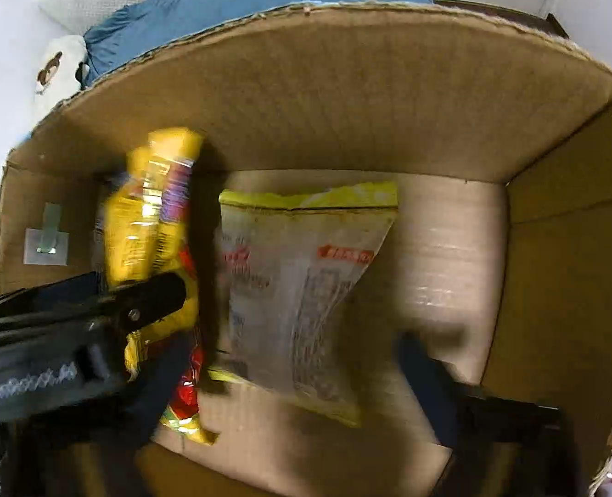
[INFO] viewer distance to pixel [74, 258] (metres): 0.194
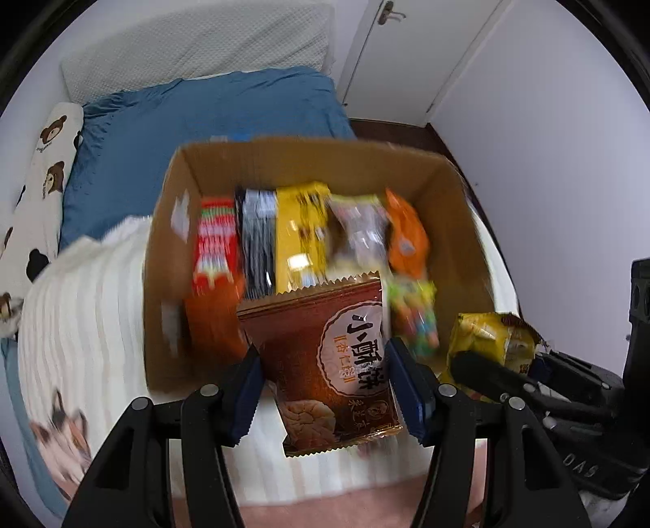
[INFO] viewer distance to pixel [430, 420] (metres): 0.065
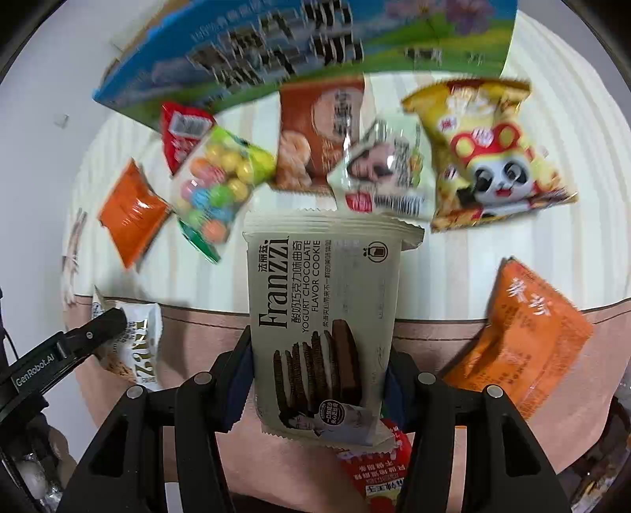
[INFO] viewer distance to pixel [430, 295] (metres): 0.162
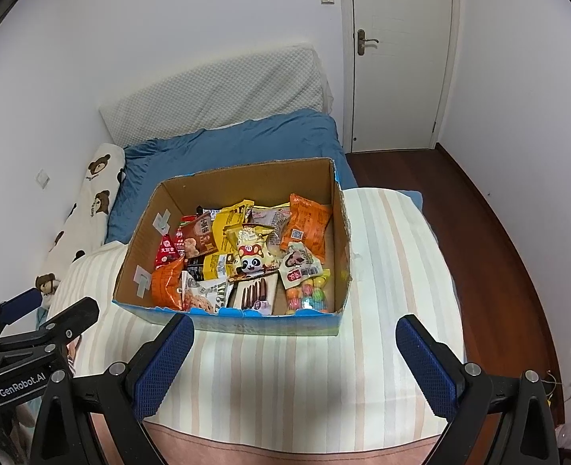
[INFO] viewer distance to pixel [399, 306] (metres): 0.320
